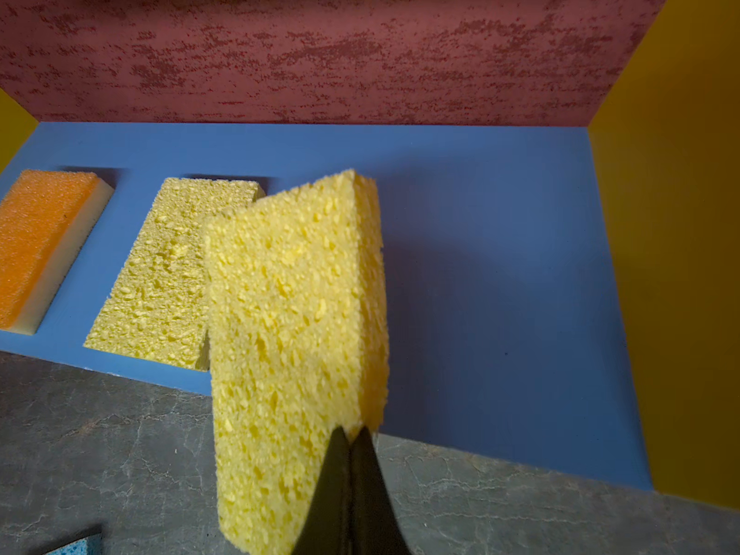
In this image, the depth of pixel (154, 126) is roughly 264 mm.
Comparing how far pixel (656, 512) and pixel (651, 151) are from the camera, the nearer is pixel (651, 151).
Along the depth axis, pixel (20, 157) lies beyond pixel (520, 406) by 107 mm.
